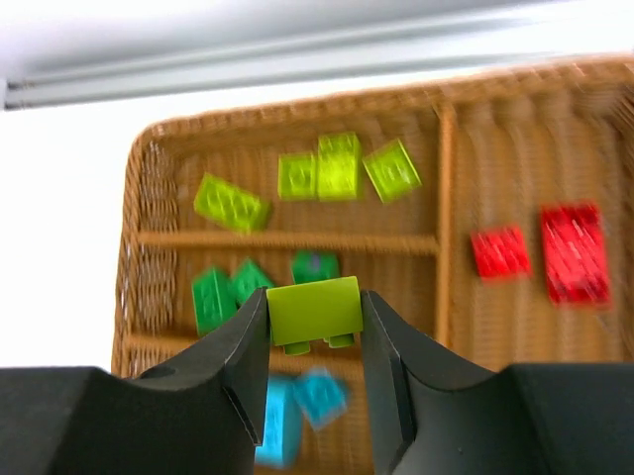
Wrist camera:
<question>What's the camera depth reading for the green brick at pixel (214, 302)?
[A] 142.6cm
[B] 68.9cm
[C] 295.0cm
[D] 33.3cm</question>
<answer>D</answer>
<question>Of the green lego at pixel (313, 311) and the red lego at pixel (578, 279), which has the smaller depth?
[A] the green lego
[B] the red lego</question>
<answer>A</answer>
<question>What depth does the camera see the wicker tray at?
[A] 27.4cm
[B] 43.9cm</question>
<answer>A</answer>
